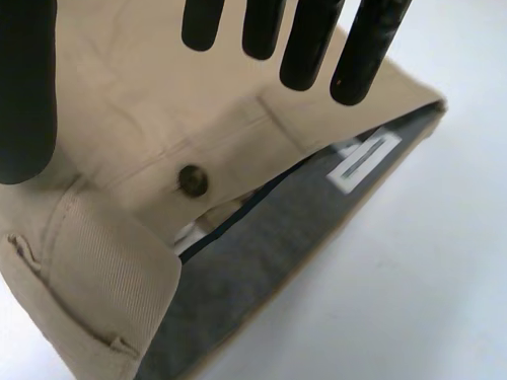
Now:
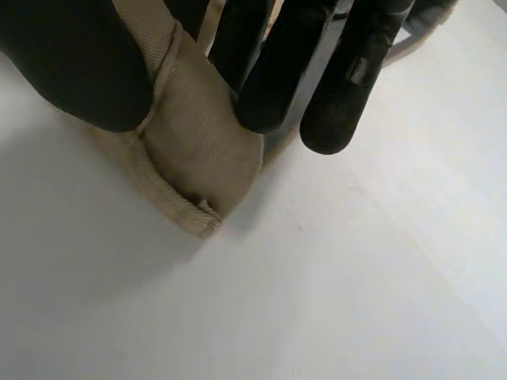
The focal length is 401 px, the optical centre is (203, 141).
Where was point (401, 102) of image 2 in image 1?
[433, 159]
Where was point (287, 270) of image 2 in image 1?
[326, 355]
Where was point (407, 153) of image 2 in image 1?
[442, 214]
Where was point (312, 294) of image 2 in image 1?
[352, 373]
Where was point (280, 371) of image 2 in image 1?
out of view
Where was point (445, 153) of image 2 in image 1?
[488, 201]
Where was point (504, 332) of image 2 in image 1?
out of view
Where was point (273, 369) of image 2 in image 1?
out of view
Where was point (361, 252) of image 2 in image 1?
[397, 327]
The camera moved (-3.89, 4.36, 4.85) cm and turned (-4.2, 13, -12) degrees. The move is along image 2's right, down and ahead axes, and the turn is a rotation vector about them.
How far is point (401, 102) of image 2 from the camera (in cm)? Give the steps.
Same point in image 1: (433, 159)
Lens distortion: small
Corrected for the turn = (433, 159) rotated by (4.2, -13, 12) degrees = (319, 163)
Parallax in x = 319 - 401 = -82 px
Pixels from centre = 319 - 203 = 116 px
Depth = (focal length * move right - pixels from centre * move ahead) / parallax = (401 * (-3.89) - 116 * 4.85) / (-82) = (-1559.89 - 562.6) / (-82) = -2122.49 / (-82) = 25.9 cm
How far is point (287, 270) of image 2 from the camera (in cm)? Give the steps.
Same point in image 1: (326, 355)
Lens distortion: small
Corrected for the turn = (326, 355) rotated by (4.2, -13, 12) degrees = (189, 323)
Parallax in x = 189 - 287 = -98 px
Pixels from centre = 189 - 203 = -14 px
Depth = (focal length * move right - pixels from centre * move ahead) / parallax = (401 * (-3.89) - (-14) * 4.85) / (-98) = (-1559.89 - (-67.9)) / (-98) = -1491.99 / (-98) = 15.2 cm
